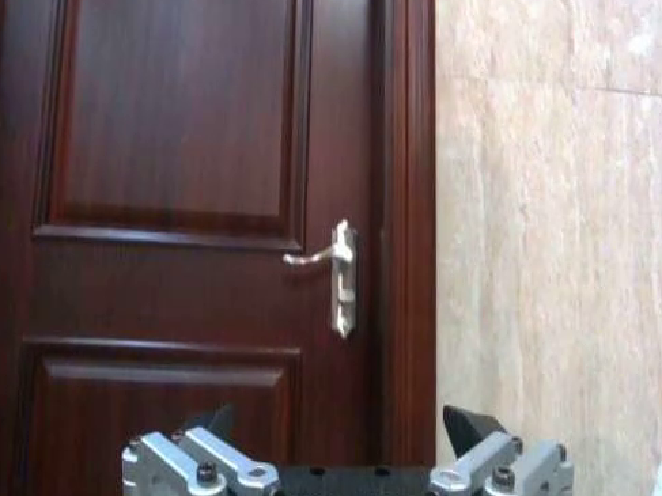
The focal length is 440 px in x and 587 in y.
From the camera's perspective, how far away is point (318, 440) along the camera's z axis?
72.0 cm

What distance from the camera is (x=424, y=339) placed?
0.646 meters

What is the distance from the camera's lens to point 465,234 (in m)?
0.692

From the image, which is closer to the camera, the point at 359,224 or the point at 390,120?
the point at 390,120

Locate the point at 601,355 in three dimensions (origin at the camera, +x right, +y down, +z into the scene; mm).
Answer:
(419, 125, 690)

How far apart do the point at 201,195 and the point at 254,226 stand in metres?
0.099

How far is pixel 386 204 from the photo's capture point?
703 millimetres

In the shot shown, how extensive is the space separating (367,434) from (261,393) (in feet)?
0.593

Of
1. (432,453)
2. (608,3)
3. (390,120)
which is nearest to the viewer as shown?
(432,453)

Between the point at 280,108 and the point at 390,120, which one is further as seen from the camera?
the point at 280,108

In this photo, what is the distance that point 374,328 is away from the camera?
2.369 ft

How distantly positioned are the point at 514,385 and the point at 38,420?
29.08 inches

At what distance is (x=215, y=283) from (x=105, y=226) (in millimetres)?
195

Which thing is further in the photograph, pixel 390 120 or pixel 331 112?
pixel 331 112

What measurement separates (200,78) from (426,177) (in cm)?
41.2

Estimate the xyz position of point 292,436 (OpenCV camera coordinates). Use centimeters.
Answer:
(-6.2, 23.2, 71.6)

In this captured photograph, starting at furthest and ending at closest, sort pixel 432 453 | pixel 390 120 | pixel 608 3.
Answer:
pixel 608 3 > pixel 390 120 > pixel 432 453

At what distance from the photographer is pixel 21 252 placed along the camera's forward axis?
69.9 centimetres

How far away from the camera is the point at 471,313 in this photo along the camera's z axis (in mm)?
677

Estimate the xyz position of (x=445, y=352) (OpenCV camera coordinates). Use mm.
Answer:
(171, 118, 665)

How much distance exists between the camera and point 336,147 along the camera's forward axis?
788 mm

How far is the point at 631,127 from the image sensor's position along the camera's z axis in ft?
2.446

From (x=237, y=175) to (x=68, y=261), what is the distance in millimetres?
294
